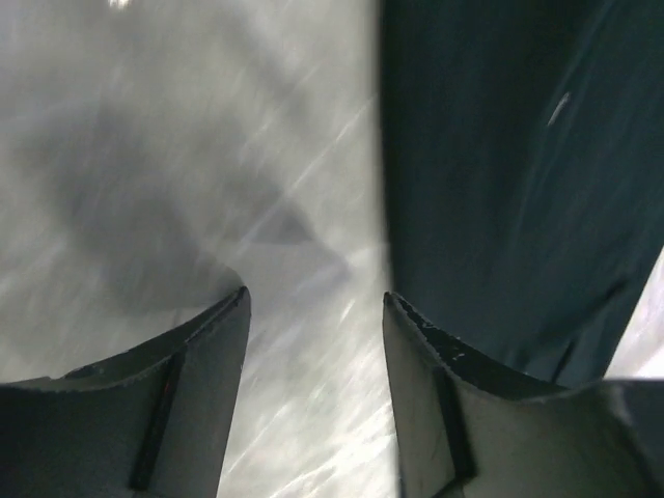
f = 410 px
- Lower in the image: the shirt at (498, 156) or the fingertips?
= the fingertips
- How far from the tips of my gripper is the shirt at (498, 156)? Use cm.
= 10.7
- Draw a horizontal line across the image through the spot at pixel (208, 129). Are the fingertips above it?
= no
